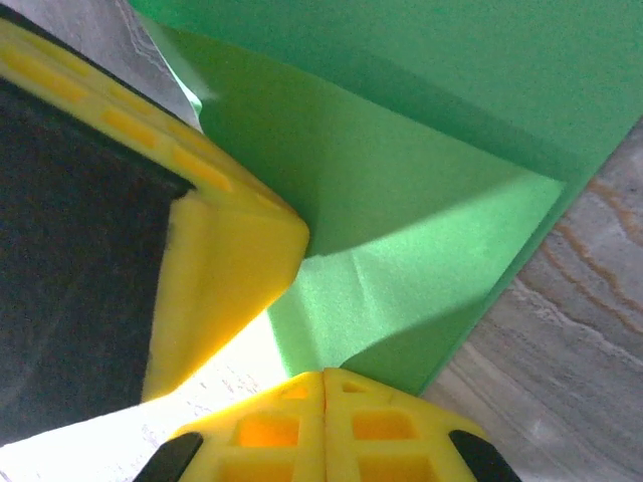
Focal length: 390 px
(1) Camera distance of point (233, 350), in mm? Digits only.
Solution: 108
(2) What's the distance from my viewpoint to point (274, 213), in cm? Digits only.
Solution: 7.0
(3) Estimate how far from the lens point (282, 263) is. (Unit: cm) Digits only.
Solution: 7.7
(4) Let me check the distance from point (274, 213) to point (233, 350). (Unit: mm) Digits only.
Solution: 55
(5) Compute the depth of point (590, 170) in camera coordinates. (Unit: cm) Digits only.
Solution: 5.8
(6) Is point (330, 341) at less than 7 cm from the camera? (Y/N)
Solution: N
